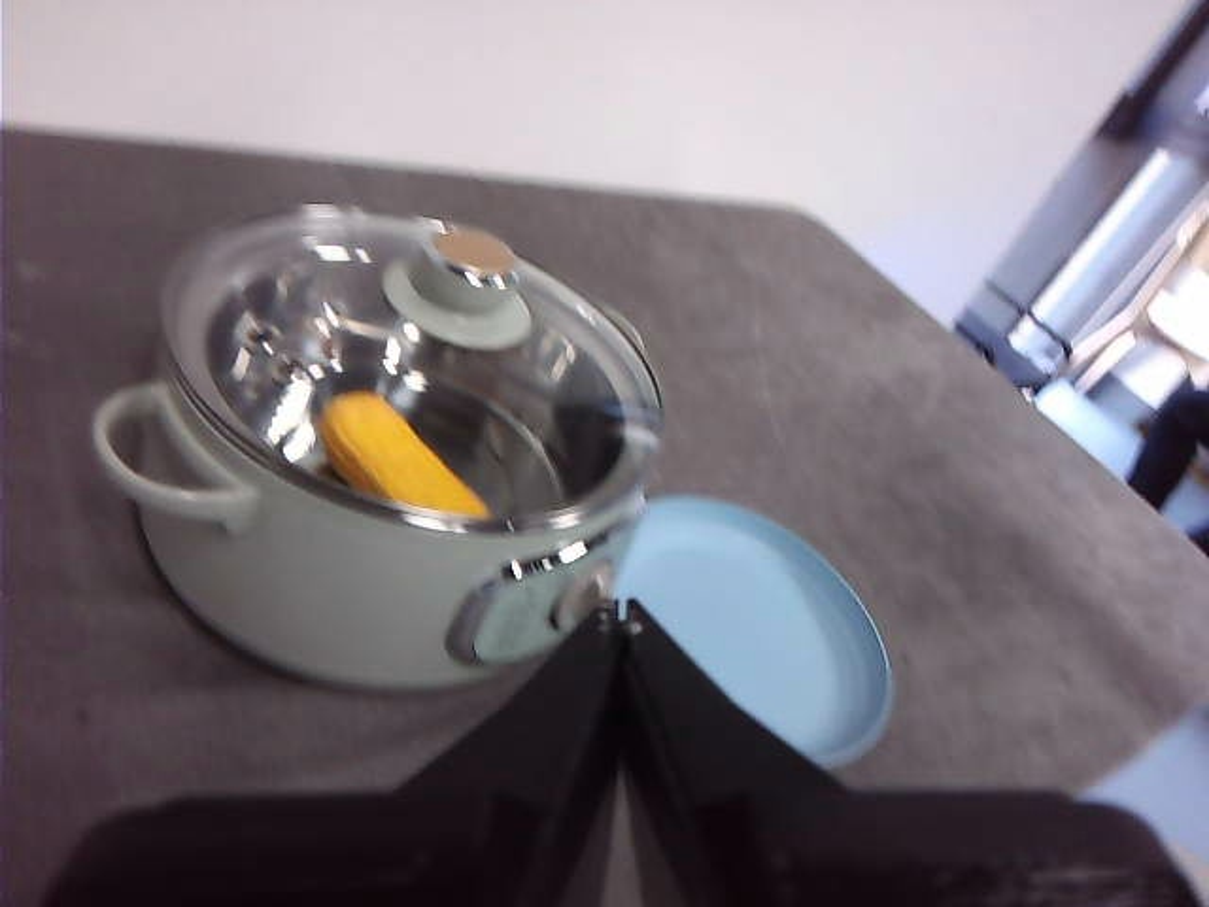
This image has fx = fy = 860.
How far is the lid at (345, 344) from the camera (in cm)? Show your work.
True span ~ 23.8 cm
Edges: (164, 289), (655, 440)
Span in pixels = sqrt((655 - 164)**2 + (440 - 289)**2) = 514 px
Depth = focal length * true span / span in pixels = 860 * 23.8 / 514 = 39.8 cm
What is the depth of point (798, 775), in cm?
8.1
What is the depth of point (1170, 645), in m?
0.72
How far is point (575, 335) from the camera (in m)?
0.50
